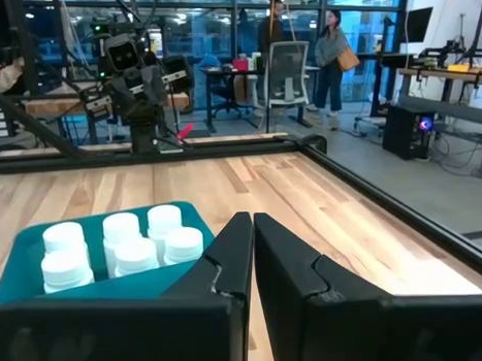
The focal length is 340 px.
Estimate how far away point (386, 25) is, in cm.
413.8
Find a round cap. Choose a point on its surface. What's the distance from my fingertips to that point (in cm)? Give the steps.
Where the fingertips would meet: pixel (258, 230), depth ≈ 10.9 cm
Round cap: pixel (183, 240), depth ≈ 31.4 cm
Ahead = object depth − fingertip depth = 31.4 − 10.9 = 20.5 cm
Right of the fingertips ≈ -5.0 cm
Down from the fingertips ≈ 4.4 cm
Straight-line distance = √(ahead² + right² + down²) = √(20.5² + (-5.0)² + 4.4²) = 21.6 cm
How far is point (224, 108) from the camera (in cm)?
462.9
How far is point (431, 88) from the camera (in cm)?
363.6
